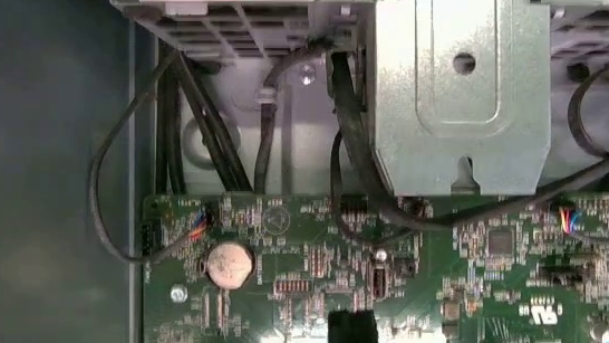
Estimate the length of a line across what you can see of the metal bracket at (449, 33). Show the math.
Real size ≈ 4.8 cm
Edge pixels: (376, 33), (548, 33)
Size in the image = 548 - 376 = 172 px
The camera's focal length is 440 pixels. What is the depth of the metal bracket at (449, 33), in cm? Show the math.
Distance from the camera = focal length × real size / size in the image = 440 × 4.8 / 172 = 12.3 cm
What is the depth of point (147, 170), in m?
0.208
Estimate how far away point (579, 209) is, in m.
0.188
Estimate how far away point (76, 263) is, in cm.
15.1
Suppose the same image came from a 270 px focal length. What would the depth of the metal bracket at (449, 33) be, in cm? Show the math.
Distance from the camera = focal length × real size / size in the image = 270 × 4.8 / 172 = 7.5 cm
